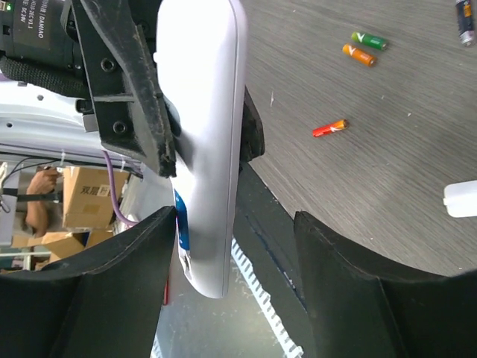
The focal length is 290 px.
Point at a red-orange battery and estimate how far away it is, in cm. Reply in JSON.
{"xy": [341, 124], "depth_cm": 31.8}
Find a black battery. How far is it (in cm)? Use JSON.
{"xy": [464, 30], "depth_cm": 23.6}
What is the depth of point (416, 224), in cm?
25.8
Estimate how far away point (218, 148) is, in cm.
9.2
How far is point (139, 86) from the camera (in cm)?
9.6
